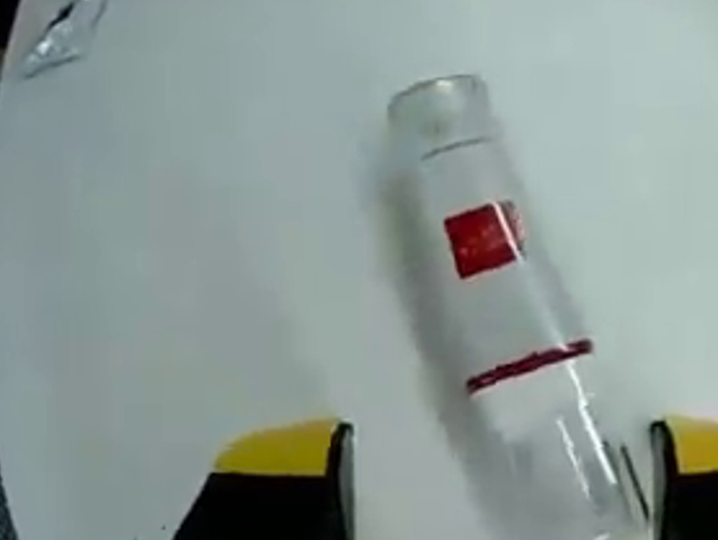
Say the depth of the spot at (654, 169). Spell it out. one hundred thirty-nine millimetres
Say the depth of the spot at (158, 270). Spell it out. one hundred seventy-five millimetres
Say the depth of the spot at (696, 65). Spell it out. one hundred forty-seven millimetres
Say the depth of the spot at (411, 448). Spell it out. one hundred thirty-two millimetres
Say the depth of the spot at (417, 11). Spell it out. one hundred eighty-nine millimetres
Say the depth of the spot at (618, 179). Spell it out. one hundred forty-one millimetres
